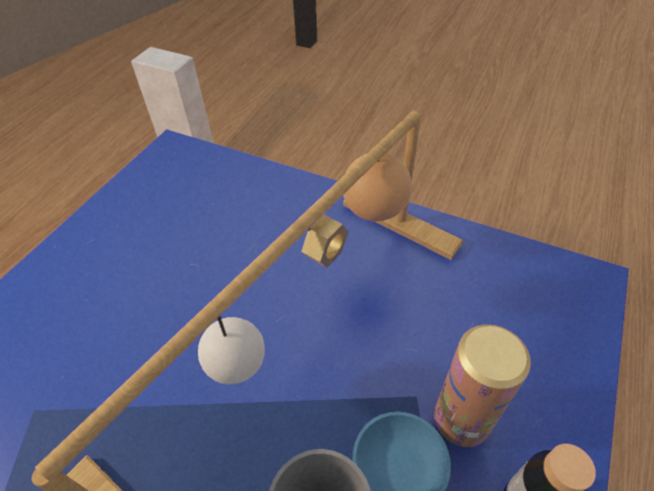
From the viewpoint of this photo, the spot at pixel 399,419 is 0.453 meters away.
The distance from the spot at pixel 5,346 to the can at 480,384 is 0.492 meters.
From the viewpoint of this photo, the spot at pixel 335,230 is 0.423 meters away.
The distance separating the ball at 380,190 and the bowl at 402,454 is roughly 0.245 meters.
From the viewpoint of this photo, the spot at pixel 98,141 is 2.055 meters away.
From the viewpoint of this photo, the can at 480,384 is 0.357 meters away.
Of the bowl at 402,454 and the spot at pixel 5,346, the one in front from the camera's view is the bowl at 402,454.
